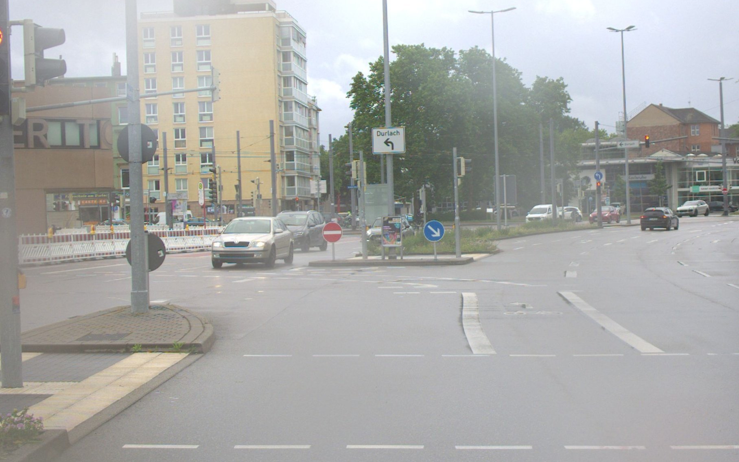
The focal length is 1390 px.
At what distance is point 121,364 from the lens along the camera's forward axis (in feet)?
46.0

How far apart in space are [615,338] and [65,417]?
8532mm

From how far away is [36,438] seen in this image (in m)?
8.60

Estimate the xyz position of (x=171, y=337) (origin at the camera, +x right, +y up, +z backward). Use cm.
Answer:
(-226, -121, -1589)

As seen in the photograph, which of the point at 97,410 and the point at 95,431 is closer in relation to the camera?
the point at 95,431

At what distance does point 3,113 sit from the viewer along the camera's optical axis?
47.2m

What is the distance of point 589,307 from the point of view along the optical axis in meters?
22.2

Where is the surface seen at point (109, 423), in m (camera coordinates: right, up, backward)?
(-1.90, -1.39, -10.16)

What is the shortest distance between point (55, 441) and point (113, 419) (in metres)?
1.65

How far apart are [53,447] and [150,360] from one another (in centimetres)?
586

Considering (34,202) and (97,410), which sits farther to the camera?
(34,202)

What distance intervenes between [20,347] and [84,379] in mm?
2744

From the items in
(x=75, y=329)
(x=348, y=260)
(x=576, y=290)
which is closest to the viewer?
(x=75, y=329)

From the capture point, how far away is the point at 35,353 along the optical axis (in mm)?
15053

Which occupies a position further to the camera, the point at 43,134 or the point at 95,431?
the point at 43,134

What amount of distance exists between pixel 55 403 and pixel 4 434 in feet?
8.96

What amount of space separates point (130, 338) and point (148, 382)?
3.44m

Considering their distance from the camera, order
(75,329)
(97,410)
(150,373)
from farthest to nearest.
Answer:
(75,329) > (150,373) > (97,410)

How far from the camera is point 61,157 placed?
6310 centimetres

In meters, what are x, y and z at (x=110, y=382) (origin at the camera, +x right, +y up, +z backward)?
(-2.35, -1.36, -12.63)

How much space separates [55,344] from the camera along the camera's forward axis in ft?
50.0

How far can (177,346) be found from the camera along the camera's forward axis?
15.1m

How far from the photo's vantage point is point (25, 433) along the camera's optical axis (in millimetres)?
8582
